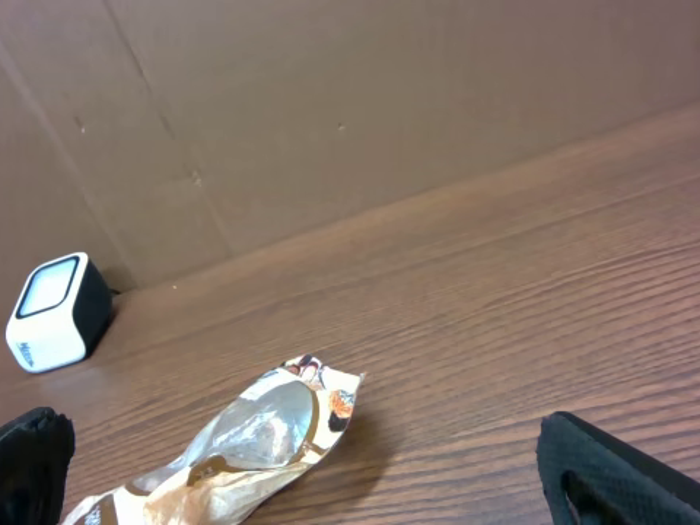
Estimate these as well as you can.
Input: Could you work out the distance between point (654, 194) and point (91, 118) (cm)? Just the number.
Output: 60.4
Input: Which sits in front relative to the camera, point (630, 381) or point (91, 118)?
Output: point (630, 381)
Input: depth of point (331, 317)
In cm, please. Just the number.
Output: 44.0
